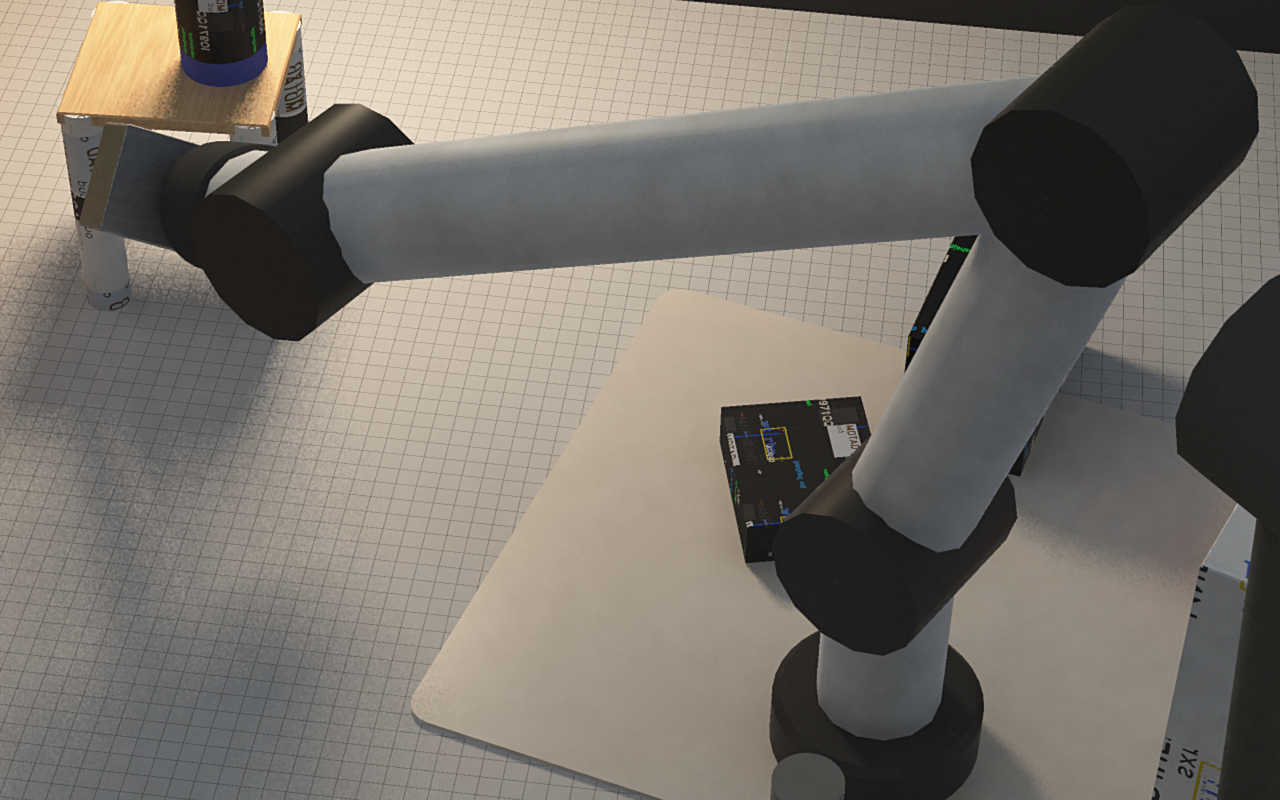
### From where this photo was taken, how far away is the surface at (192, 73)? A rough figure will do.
1.6 meters.

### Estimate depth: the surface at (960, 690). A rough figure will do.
1.4 meters.

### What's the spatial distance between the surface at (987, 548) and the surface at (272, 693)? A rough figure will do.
0.4 meters.

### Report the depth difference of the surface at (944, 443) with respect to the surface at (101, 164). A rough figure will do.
-0.2 meters.

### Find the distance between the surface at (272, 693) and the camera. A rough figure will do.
1.4 meters.

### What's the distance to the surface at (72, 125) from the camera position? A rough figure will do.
1.6 meters.

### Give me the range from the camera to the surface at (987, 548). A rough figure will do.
1.3 meters.

